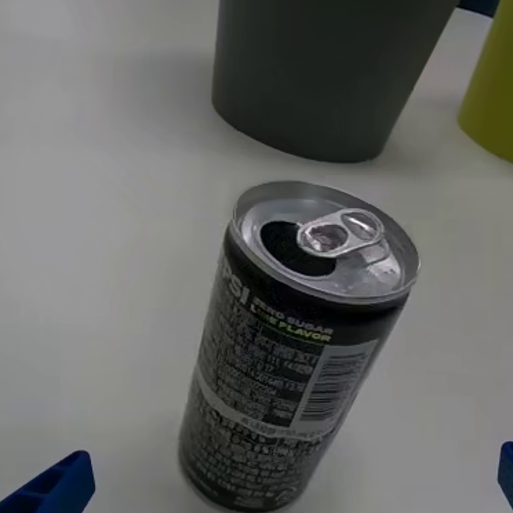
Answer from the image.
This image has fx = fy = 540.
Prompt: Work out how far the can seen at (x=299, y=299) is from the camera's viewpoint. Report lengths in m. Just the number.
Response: 0.131

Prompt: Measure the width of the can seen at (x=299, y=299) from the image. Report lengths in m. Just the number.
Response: 0.049

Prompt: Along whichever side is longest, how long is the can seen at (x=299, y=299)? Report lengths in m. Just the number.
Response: 0.116

